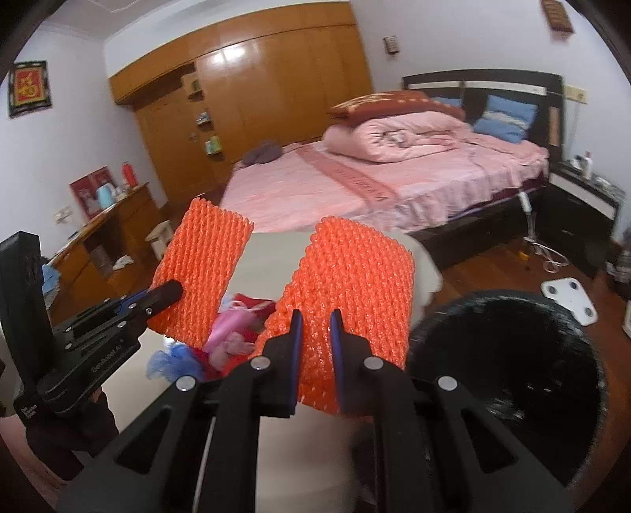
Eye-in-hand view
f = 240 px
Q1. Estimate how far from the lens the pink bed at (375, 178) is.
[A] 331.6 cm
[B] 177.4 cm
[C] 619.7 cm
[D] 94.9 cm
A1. [D] 94.9 cm

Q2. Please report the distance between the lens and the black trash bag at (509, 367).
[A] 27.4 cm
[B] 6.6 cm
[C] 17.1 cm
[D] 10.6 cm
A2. [A] 27.4 cm

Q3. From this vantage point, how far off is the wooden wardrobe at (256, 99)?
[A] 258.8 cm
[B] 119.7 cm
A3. [A] 258.8 cm

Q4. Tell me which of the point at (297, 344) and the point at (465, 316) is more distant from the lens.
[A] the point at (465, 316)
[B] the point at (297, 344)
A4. [A] the point at (465, 316)

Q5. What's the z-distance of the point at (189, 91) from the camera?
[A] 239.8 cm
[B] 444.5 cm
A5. [A] 239.8 cm

